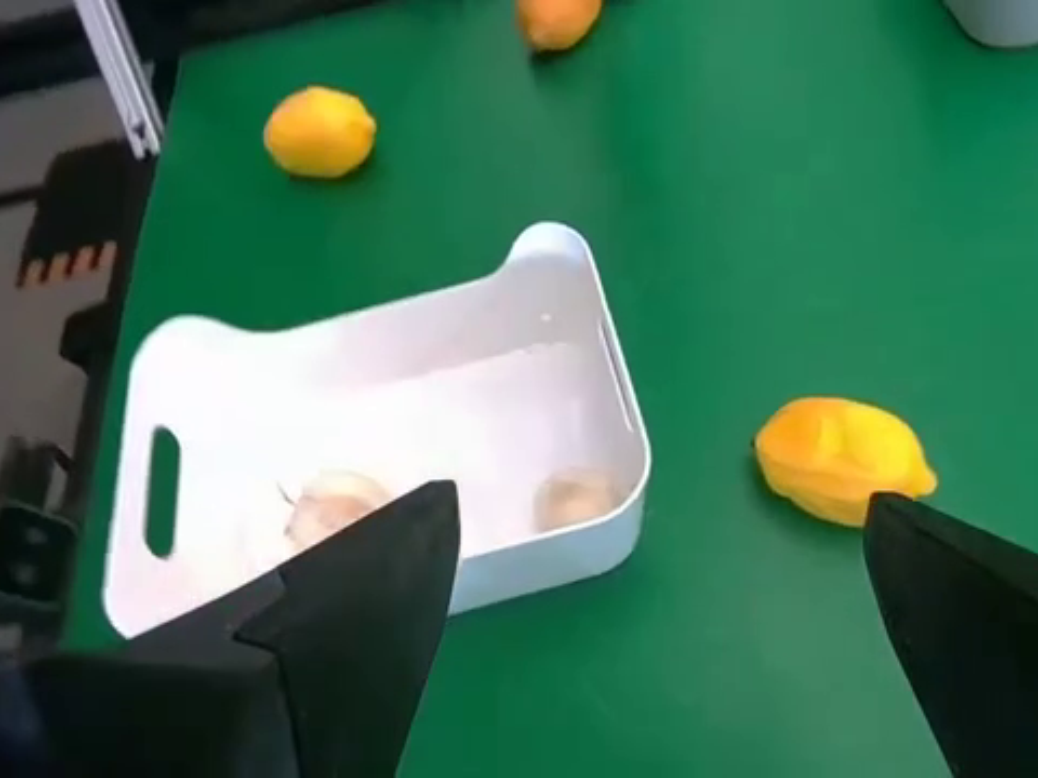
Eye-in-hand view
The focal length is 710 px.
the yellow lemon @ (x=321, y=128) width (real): 6.2 cm.
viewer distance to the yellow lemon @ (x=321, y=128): 42.1 cm.
